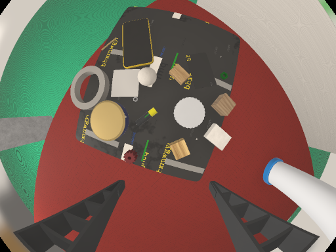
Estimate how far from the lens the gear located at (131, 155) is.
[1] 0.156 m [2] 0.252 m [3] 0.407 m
2
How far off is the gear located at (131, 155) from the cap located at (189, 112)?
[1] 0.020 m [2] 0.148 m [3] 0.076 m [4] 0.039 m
2
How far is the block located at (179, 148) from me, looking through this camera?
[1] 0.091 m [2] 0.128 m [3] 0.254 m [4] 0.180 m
3
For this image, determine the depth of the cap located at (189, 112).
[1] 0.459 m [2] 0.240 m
2
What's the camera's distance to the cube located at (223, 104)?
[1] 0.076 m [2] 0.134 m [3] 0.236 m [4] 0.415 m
3
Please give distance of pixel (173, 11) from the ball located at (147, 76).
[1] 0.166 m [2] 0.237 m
2
